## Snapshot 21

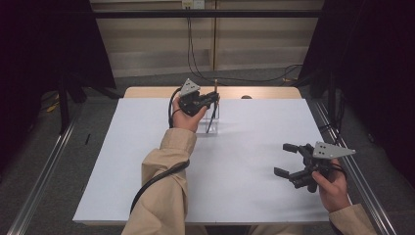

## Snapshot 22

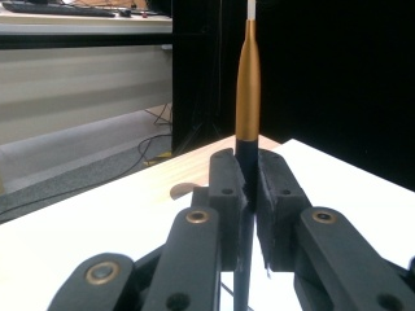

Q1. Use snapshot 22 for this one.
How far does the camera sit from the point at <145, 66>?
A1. Approx. 1.61 m

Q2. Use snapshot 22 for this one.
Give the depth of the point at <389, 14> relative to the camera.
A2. Approx. 0.90 m

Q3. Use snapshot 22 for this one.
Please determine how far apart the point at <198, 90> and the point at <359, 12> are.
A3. Approx. 0.77 m

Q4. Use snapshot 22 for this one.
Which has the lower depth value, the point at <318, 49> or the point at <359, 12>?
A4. The point at <359, 12>

